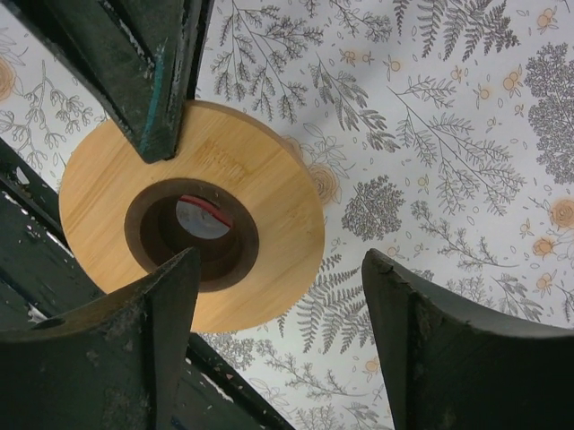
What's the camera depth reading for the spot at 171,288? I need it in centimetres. 11.2
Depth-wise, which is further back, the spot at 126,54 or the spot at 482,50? spot at 482,50
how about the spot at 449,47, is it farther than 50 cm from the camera No.
